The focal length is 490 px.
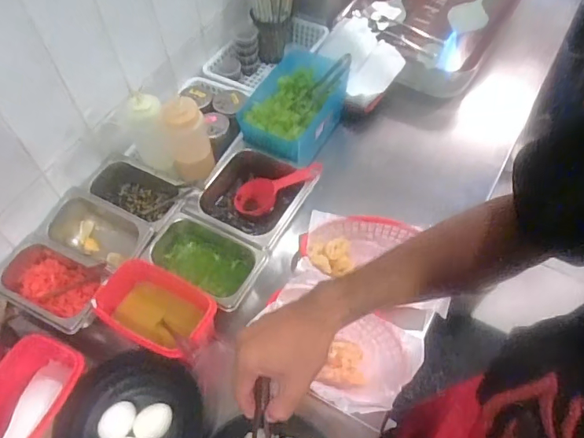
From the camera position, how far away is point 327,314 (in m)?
0.466

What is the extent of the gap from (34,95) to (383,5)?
0.756 meters

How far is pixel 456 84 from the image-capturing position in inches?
39.90

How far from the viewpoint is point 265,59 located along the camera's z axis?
1.076m

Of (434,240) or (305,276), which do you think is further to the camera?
(305,276)

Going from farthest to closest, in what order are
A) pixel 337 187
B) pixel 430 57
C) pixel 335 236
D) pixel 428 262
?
1. pixel 430 57
2. pixel 337 187
3. pixel 335 236
4. pixel 428 262

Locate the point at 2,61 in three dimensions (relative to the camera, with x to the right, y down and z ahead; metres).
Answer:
(-0.363, -0.197, 0.632)

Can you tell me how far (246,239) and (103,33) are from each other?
37.5cm

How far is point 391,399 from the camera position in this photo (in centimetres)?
64.2

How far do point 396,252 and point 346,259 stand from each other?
0.275 meters

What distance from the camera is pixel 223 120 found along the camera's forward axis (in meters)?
0.885

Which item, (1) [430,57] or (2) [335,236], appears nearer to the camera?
(2) [335,236]

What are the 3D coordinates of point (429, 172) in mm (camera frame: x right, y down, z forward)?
(280, -94, 1002)

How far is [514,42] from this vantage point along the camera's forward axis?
3.844 ft

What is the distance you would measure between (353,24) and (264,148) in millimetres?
329

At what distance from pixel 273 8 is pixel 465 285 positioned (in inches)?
29.24

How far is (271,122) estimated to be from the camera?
2.848ft

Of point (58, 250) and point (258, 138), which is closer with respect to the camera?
point (58, 250)

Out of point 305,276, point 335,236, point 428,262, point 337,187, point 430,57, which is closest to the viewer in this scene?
point 428,262

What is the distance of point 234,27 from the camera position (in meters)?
0.995

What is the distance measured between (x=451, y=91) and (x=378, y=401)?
0.660 m

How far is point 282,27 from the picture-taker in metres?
1.049

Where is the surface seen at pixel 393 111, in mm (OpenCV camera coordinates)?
(201, -212, 979)
